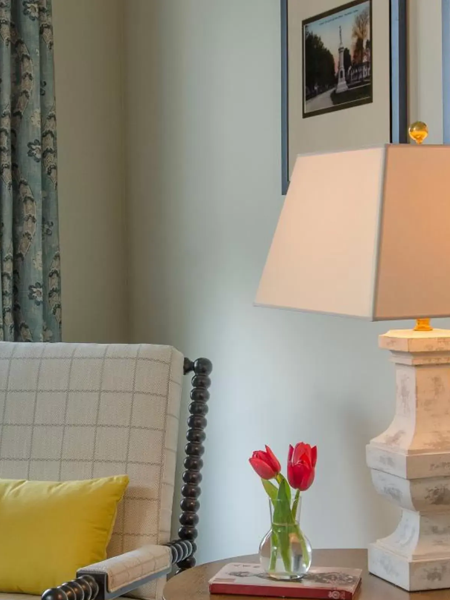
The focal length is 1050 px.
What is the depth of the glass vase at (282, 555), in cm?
177.8
